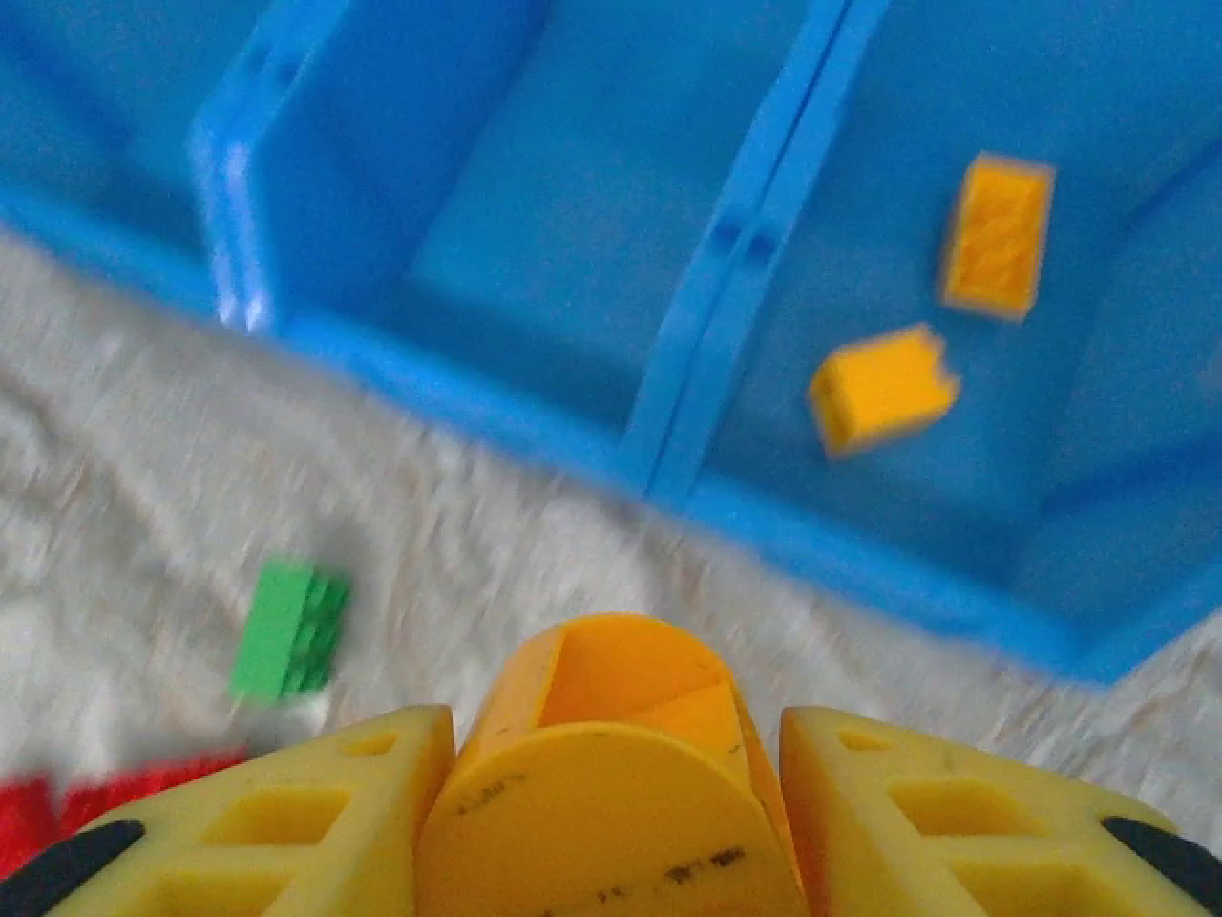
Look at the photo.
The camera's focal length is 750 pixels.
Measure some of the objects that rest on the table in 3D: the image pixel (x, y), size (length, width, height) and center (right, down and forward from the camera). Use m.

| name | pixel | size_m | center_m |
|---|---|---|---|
| green toy brick | [291, 637] | [0.047, 0.026, 0.032] | [-0.115, 0.065, 0.276] |

